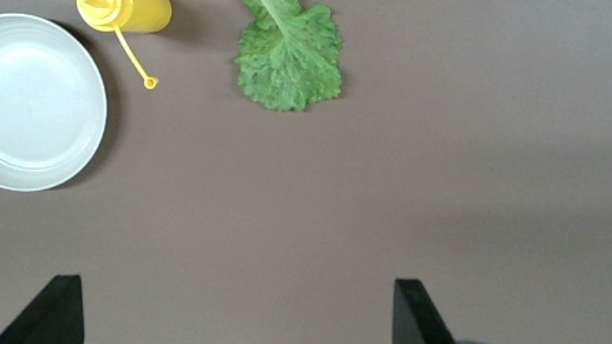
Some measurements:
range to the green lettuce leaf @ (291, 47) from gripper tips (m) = 0.407
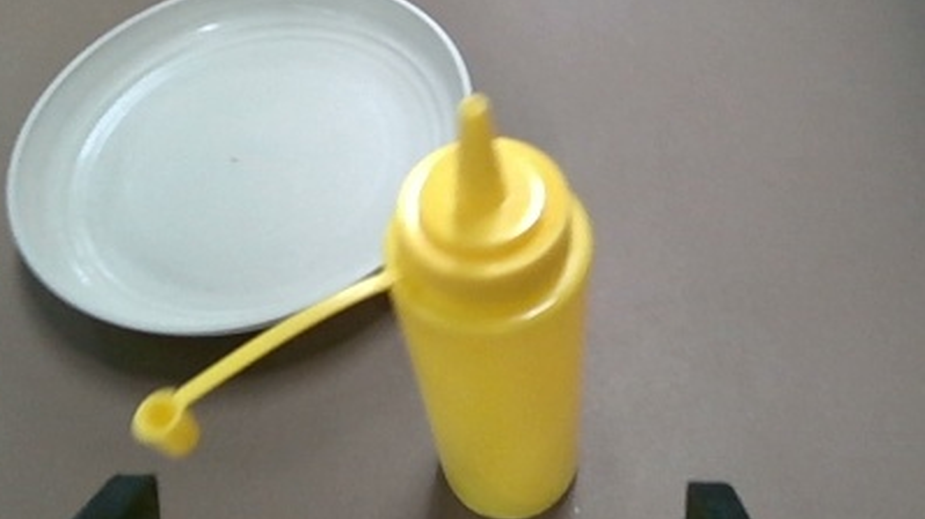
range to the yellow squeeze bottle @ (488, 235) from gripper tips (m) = 0.052
